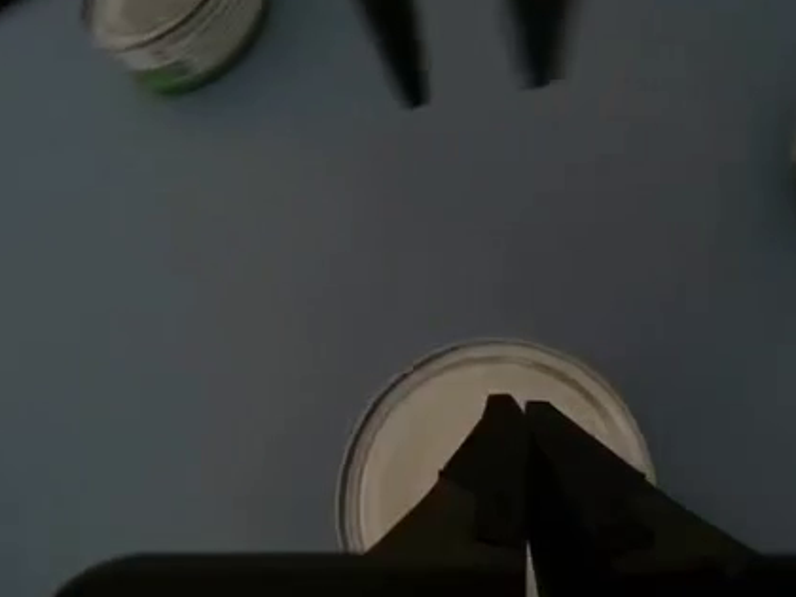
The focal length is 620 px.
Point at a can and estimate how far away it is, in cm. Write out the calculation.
Location: (177, 25)
Edge pixels: (93, 36), (254, 36)
Size in the image = 254 - 93 = 161 px
Actual size ~ 7.4 cm
Depth = focal length * actual size / size in the image = 620 * 7.4 / 161 = 28.5 cm
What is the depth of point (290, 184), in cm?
26.1
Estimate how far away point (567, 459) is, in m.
0.081
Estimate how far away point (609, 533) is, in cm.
6.3
